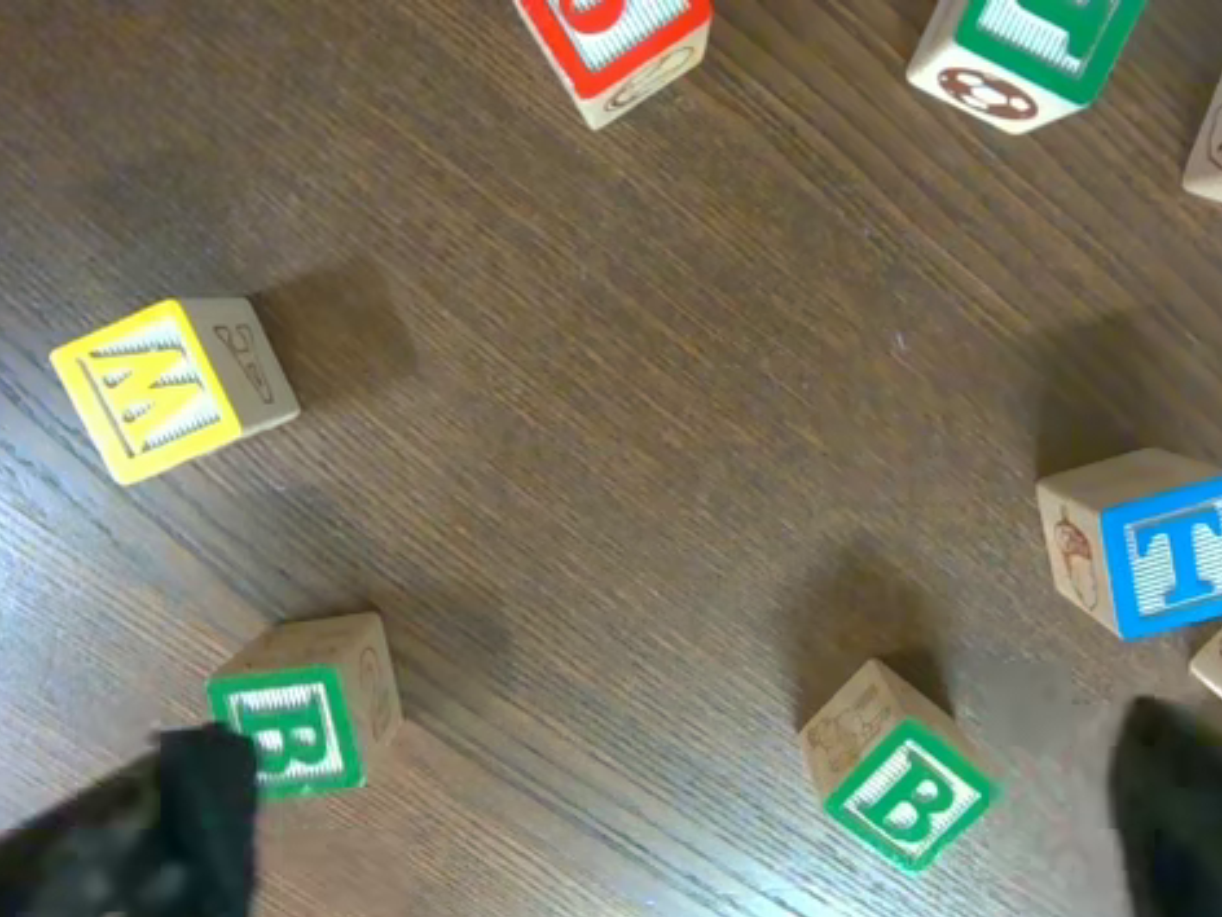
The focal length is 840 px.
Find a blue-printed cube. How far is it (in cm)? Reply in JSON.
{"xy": [1143, 514], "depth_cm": 17.4}
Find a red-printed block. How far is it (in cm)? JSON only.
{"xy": [620, 42], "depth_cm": 15.6}
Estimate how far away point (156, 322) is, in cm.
16.7
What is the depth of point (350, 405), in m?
0.20
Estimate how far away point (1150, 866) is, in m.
0.09
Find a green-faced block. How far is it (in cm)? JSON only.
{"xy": [902, 786], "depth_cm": 18.7}
